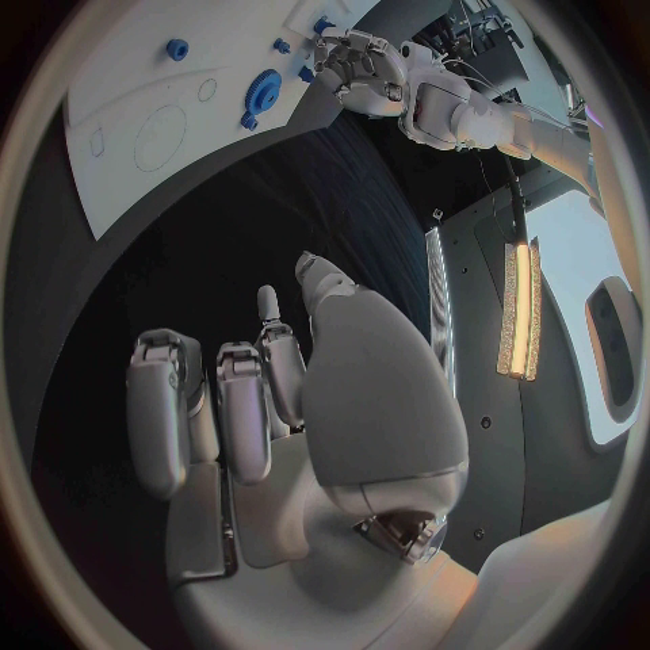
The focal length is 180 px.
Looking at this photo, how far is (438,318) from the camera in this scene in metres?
1.891

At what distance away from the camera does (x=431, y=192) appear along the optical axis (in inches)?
105.22

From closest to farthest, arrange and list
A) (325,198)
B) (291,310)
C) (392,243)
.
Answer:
1. (291,310)
2. (325,198)
3. (392,243)

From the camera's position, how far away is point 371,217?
4.577 feet

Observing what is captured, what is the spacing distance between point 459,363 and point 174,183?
7.015 ft

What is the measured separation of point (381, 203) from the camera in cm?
166.2

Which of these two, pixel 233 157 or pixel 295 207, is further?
pixel 295 207

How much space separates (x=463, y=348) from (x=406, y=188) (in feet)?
8.170

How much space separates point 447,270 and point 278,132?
2824 millimetres

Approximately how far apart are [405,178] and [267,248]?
320.8cm

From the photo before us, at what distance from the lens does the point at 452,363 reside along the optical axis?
1.549 meters

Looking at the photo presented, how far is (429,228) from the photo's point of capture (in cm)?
307.0

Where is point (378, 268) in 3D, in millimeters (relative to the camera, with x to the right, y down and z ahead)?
(426, -323, 1260)

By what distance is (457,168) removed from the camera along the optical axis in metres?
2.165

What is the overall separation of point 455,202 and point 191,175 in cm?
400.4

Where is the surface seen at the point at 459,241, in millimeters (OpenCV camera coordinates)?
(2262, -1072, 2333)

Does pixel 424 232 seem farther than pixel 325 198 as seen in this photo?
Yes

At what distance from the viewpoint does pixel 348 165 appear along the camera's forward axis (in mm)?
1359

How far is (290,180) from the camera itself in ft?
2.687

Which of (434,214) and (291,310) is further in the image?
(434,214)

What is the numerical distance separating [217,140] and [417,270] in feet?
7.619

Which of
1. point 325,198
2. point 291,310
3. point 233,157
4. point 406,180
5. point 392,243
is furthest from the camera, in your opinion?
point 406,180

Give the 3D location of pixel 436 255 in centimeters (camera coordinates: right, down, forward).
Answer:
(196.0, -93.0, 261.7)
